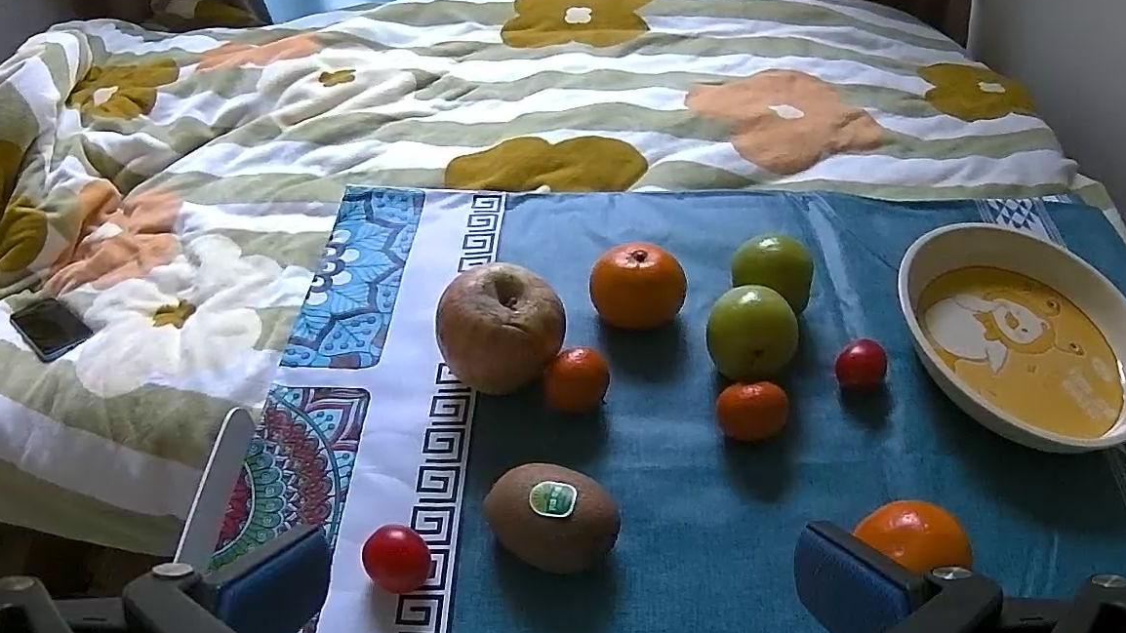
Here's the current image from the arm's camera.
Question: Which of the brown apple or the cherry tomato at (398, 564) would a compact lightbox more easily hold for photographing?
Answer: the cherry tomato

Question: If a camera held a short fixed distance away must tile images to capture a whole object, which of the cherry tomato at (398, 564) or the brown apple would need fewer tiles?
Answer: the cherry tomato

